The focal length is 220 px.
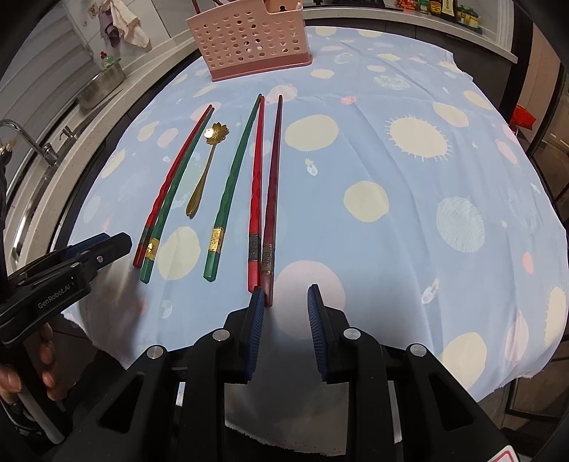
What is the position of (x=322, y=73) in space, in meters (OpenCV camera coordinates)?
(0.052, -0.236, 0.247)

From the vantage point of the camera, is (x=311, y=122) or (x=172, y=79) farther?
(x=172, y=79)

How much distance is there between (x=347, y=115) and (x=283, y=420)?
25.9 centimetres

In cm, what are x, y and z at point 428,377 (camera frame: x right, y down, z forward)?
(4.6, 4.5, 5.0)

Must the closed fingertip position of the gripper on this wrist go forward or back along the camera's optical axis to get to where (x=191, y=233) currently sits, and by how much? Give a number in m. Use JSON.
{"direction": "forward", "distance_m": 0.038}

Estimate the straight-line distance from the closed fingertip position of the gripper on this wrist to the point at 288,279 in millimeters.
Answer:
13

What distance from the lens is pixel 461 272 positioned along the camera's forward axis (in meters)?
0.111

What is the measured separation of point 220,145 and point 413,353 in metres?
0.233

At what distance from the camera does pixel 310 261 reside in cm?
13.8

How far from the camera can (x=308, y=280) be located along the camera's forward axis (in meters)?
0.133

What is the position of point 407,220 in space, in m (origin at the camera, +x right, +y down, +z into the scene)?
(0.084, -0.013, 0.135)

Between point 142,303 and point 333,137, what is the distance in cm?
22.1

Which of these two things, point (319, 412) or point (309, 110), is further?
point (309, 110)

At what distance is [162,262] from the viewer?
0.529 ft

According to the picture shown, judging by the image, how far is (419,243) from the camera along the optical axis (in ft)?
0.414

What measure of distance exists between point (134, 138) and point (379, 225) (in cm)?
40.1

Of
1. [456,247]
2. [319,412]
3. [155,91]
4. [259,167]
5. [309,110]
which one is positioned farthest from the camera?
[155,91]

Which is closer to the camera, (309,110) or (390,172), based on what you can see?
(390,172)

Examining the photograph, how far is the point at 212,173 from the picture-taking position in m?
0.192

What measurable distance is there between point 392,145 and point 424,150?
0.102ft

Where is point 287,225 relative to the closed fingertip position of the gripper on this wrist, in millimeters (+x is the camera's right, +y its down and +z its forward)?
(0, -46, 23)

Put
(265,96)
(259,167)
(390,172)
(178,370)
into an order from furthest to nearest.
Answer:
(265,96)
(259,167)
(390,172)
(178,370)

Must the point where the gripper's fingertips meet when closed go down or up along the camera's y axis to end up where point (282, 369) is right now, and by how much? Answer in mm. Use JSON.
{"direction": "down", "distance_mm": 39}

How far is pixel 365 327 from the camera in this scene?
0.372 feet

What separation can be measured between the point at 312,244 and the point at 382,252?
0.150 ft

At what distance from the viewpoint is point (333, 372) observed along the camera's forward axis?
0.063 metres

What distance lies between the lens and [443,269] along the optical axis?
115 mm
